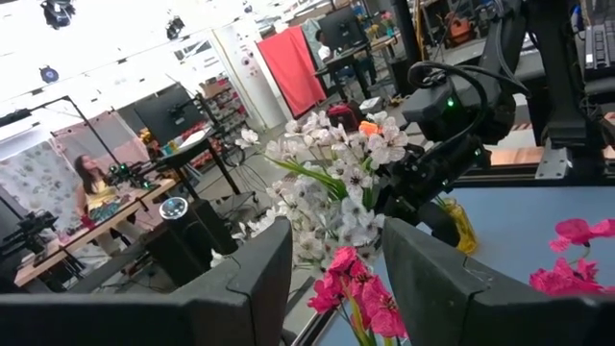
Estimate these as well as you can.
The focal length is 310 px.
Of pixel (593,197) and pixel (78,69), the one in front from the camera's view is pixel (593,197).
Pixel (91,53) appears at a camera distance of 4.26 meters.
For pixel (127,77) versus pixel (342,60), closer to the camera is pixel (342,60).
Of pixel (356,115) and pixel (252,40), the one sitting further away is pixel (252,40).
Pixel (127,77) and pixel (91,53) are 0.50 meters apart.
